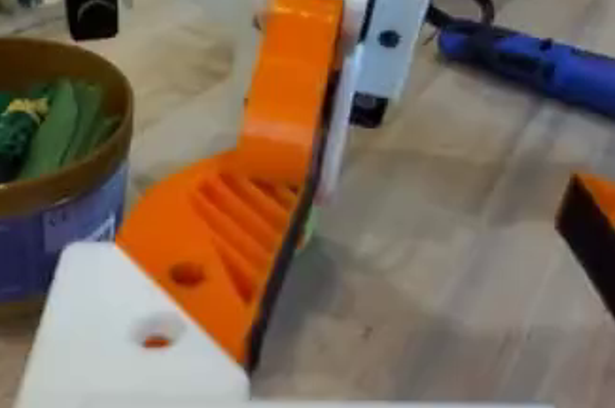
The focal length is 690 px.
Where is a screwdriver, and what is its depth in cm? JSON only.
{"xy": [595, 82], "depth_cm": 55.6}
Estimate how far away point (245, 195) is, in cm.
14.4
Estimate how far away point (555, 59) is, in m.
0.572
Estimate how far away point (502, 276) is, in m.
0.408
